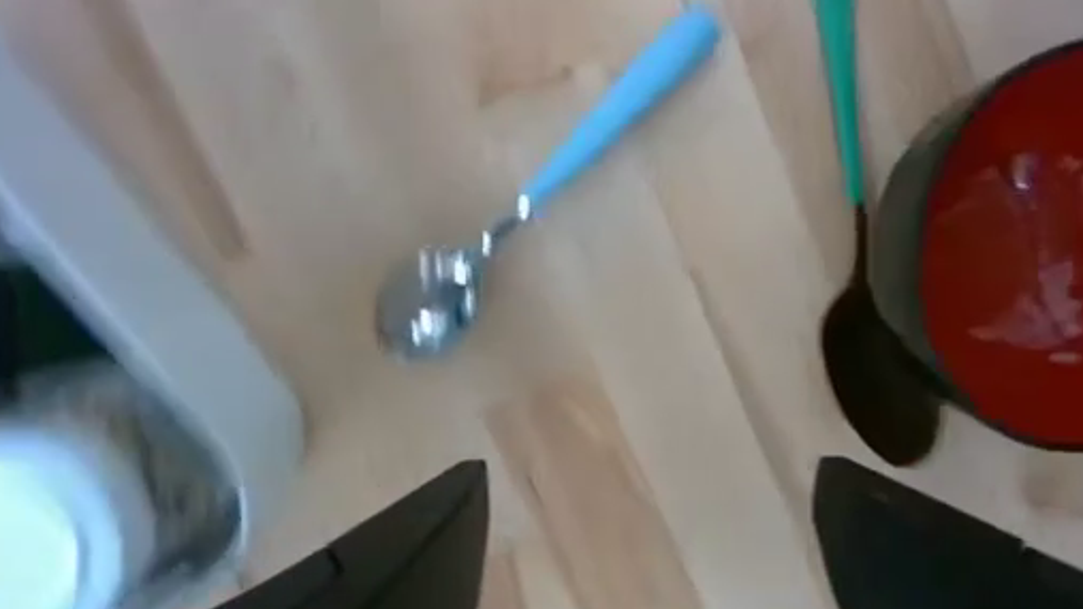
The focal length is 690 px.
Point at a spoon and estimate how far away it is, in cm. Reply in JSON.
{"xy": [430, 293], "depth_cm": 23.1}
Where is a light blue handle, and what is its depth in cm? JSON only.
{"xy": [667, 60], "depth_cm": 22.6}
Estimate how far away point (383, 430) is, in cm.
24.1
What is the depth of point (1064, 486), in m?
0.275
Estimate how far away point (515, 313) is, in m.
0.239
